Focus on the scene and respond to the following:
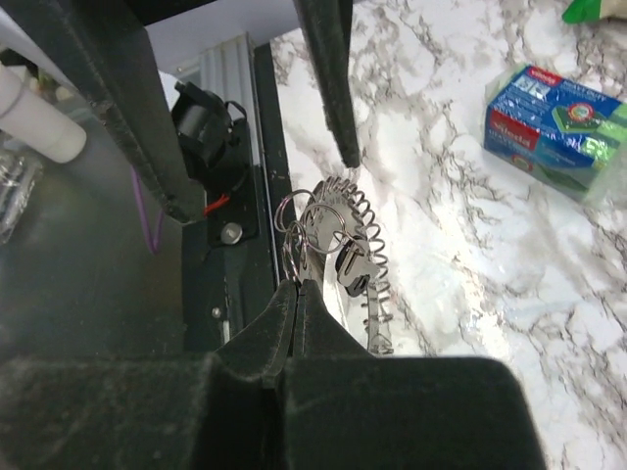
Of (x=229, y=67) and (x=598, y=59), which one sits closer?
(x=598, y=59)

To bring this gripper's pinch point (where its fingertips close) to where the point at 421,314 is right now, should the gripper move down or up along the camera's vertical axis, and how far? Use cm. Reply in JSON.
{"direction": "down", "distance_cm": 5.8}

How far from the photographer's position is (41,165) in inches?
26.81

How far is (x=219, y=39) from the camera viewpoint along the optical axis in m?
0.665

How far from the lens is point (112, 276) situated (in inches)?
21.19

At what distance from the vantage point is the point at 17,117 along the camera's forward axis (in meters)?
0.575

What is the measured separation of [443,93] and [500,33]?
112 millimetres

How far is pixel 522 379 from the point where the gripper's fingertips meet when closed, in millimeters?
287

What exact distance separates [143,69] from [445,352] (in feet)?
1.130

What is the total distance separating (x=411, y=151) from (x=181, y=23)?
1.495ft

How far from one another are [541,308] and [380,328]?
151 mm

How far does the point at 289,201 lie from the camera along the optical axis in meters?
0.490

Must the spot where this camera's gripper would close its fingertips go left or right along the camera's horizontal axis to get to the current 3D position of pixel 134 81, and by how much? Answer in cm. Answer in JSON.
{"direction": "left", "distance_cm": 4.5}

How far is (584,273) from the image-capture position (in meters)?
0.353

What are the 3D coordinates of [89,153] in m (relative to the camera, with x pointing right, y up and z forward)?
(-0.397, 0.147, 0.668)

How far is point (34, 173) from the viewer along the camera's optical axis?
672 mm

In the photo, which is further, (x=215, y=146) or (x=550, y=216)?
(x=215, y=146)

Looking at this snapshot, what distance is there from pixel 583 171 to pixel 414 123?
0.656 ft

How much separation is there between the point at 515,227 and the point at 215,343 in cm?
35.1

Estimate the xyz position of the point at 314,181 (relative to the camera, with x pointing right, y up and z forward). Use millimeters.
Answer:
(-1, 71, 492)

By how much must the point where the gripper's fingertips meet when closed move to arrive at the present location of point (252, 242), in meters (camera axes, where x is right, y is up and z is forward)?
(-0.074, 0.013, 0.336)

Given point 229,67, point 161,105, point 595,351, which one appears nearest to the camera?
point 161,105

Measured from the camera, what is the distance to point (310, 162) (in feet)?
1.662

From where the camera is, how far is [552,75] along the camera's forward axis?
35.9 centimetres

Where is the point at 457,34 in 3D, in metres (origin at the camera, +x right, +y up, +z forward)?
(0.189, 0.271, 0.510)

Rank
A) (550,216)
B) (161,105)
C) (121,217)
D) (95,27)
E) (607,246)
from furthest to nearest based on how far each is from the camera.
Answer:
(121,217) > (550,216) > (607,246) > (161,105) > (95,27)
